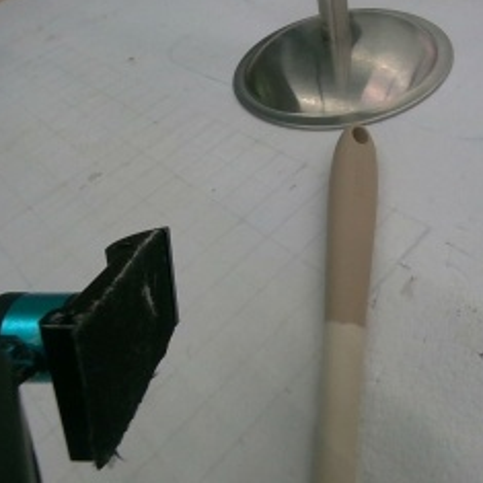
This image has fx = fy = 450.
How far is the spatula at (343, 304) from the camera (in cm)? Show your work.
True size: about 1.6 cm
Opposite edges: (326, 304), (367, 306)
Size in pixels = sqrt((367 - 326)^2 + (306 - 304)^2) = 41 px
Depth = focal length * true size / size in pixels = 450 * 1.6 / 41 = 17.6 cm
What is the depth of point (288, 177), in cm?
23.9
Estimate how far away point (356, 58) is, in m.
0.292
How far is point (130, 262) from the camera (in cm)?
8.1
